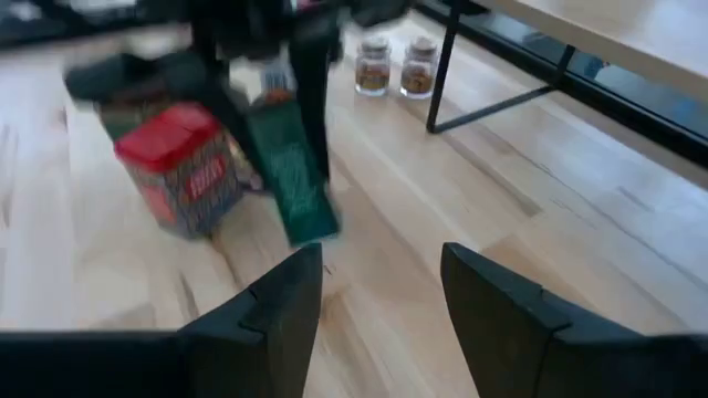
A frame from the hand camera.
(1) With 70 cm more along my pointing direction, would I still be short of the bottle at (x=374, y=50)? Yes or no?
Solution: No.
